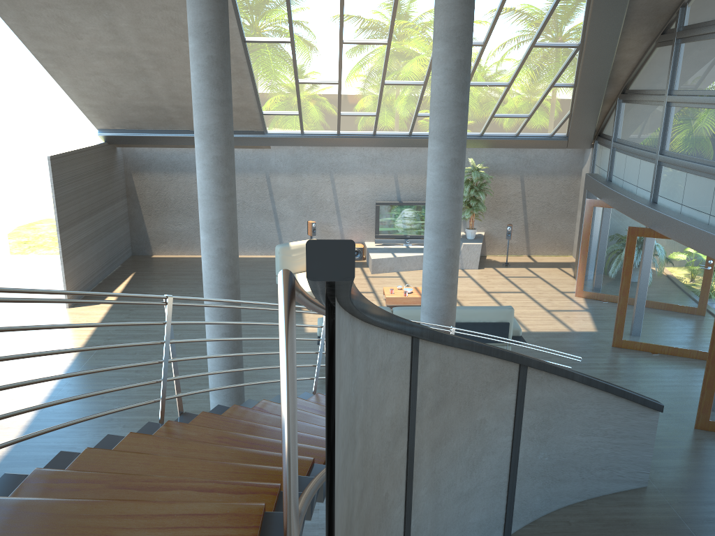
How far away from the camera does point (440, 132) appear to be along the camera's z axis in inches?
238

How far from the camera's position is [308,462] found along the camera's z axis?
9.47 ft

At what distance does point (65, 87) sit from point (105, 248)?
3.44 m

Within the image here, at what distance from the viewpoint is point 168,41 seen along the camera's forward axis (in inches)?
386

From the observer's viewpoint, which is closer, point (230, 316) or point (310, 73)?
point (230, 316)

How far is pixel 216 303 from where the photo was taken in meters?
6.42

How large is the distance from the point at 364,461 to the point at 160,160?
12744 millimetres

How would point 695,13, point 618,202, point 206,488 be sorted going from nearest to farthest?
point 206,488 < point 695,13 < point 618,202

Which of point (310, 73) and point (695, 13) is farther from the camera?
point (310, 73)

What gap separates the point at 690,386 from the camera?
8.64 metres

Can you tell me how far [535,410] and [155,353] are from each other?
6154mm

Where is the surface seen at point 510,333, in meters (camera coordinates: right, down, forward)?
(2.21, 0.96, 8.99)

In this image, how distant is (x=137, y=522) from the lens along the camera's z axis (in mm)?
1919

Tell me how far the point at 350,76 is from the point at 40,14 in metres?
4.86

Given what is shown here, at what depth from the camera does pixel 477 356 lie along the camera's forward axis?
464 centimetres

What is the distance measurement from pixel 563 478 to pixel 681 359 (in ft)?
15.3

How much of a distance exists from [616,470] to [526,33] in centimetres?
658

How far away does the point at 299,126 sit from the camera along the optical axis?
12795mm

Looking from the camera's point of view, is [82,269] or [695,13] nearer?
[695,13]

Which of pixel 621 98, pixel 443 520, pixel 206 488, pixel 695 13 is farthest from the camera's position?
pixel 621 98

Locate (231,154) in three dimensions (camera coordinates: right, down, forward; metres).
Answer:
(-1.24, -1.12, 6.11)

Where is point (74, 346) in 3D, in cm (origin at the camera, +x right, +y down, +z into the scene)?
(-443, 123, 969)

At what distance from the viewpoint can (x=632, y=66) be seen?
420 inches
